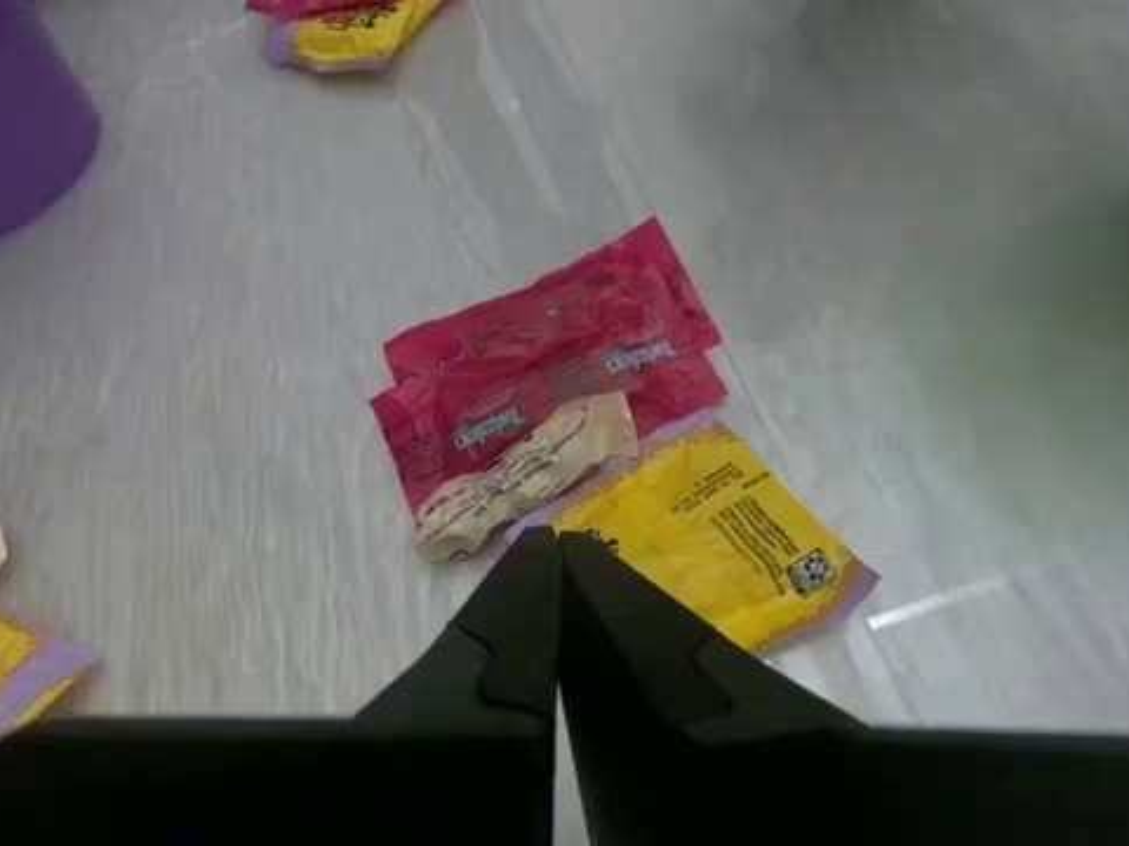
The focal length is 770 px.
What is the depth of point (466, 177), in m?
0.32
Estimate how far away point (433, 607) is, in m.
0.24
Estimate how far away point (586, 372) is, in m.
0.25
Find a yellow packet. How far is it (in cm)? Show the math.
Location: (711, 539)
Opposite edges: (628, 464), (794, 633)
Apparent size = √((794 − 628)² + (633 − 464)²) = 237 px
Actual size ≈ 6.8 cm
Depth = focal length × actual size / apparent size = 770 × 6.8 / 237 = 22.1 cm
